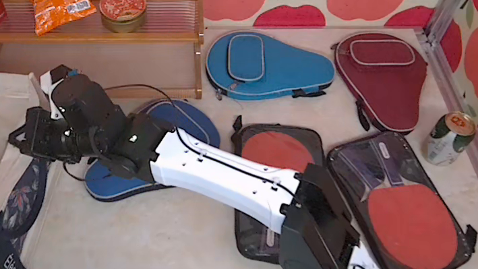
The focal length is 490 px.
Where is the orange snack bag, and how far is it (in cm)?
(57, 2), 100.6 cm
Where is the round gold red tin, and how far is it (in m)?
(121, 11), 1.003 m
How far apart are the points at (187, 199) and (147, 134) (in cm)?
34.6
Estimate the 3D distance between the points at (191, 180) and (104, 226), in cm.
37.5
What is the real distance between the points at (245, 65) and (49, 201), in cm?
50.4
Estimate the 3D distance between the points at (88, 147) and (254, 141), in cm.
42.6
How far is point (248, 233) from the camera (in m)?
0.881
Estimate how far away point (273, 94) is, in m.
1.083
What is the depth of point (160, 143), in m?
0.631
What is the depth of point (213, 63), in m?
1.138
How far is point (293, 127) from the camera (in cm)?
104.1
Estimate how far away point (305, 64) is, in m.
1.123
